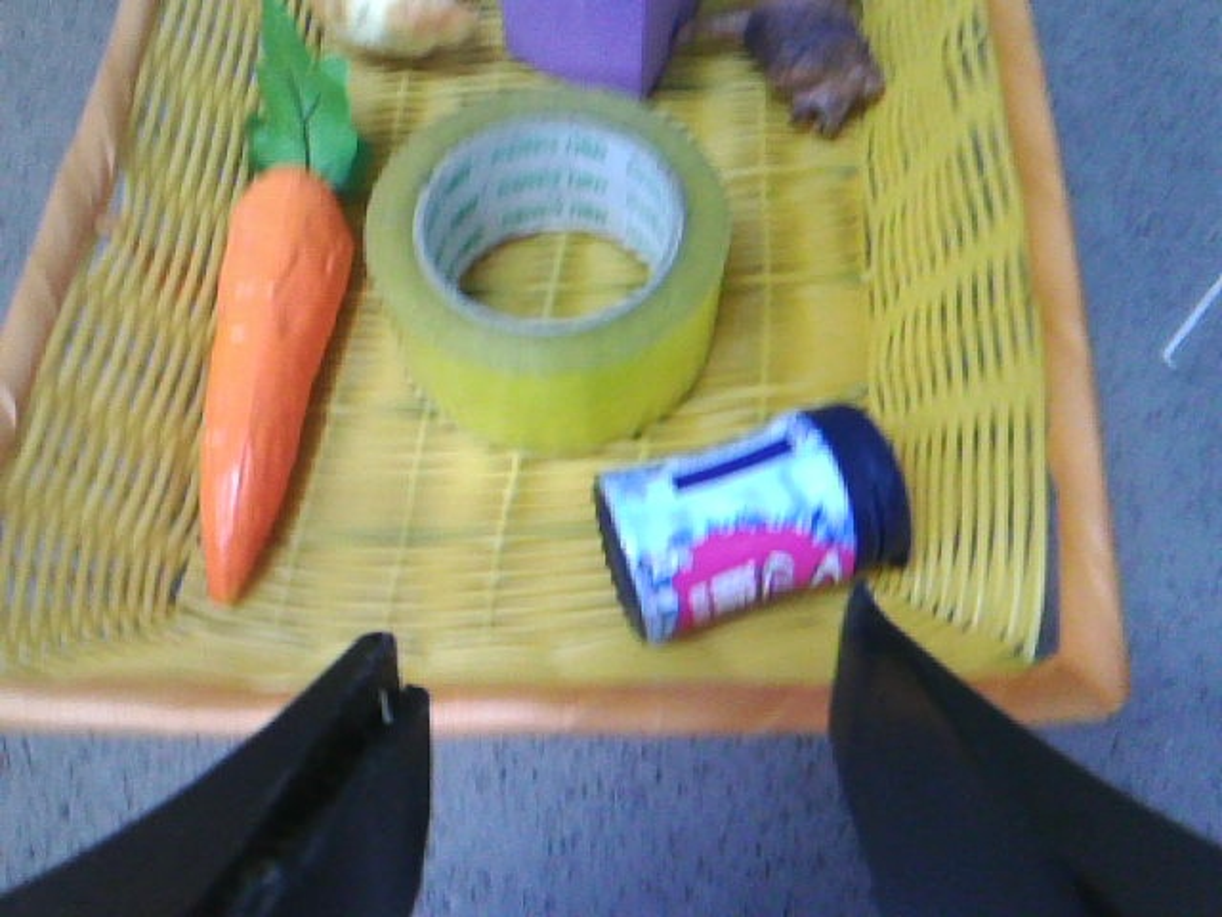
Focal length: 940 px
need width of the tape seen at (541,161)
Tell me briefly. In reality, the tape seen at (541,161) is 4.2 inches wide.
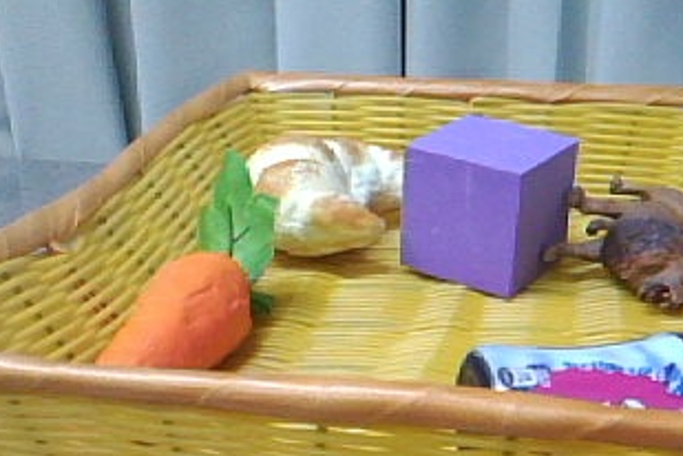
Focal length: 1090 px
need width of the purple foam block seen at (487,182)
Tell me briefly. In reality, the purple foam block seen at (487,182) is 3.0 inches wide.
